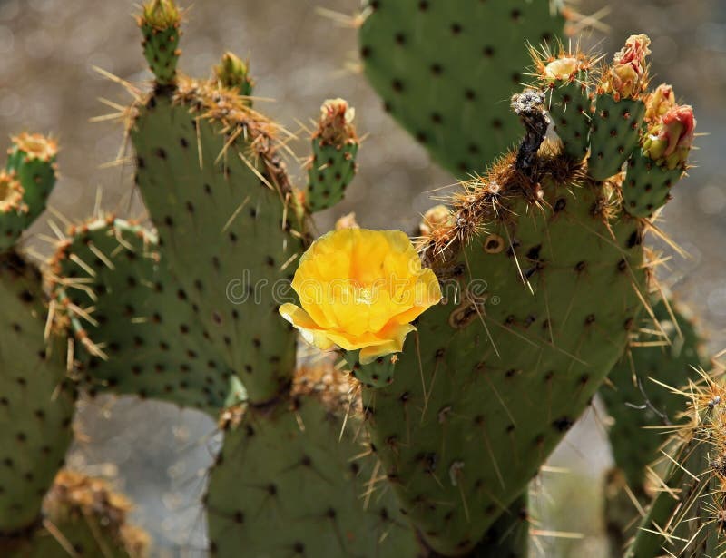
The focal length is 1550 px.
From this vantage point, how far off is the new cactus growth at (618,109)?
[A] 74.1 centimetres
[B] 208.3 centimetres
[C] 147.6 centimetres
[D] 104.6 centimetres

A

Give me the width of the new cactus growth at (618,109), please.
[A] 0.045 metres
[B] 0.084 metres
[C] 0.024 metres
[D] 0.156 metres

C

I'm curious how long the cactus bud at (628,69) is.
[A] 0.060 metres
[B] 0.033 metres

B

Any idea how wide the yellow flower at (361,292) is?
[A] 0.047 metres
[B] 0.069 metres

B

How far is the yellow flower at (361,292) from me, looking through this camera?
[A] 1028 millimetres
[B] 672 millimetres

B

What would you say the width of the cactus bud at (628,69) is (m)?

0.018 metres

